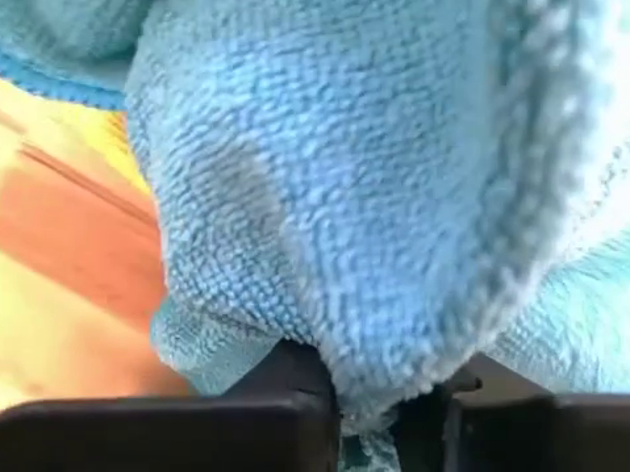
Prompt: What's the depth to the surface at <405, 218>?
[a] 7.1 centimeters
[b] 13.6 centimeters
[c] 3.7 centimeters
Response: [a]

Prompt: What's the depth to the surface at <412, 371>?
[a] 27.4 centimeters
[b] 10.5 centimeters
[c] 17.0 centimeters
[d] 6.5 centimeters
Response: [d]

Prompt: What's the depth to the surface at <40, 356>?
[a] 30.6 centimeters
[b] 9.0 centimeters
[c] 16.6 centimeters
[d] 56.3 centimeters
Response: [c]

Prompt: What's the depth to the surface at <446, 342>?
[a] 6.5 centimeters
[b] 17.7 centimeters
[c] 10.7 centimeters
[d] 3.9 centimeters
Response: [a]

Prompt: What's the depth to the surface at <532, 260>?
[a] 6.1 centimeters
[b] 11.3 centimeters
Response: [a]

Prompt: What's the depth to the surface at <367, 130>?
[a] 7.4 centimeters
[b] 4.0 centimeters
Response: [a]

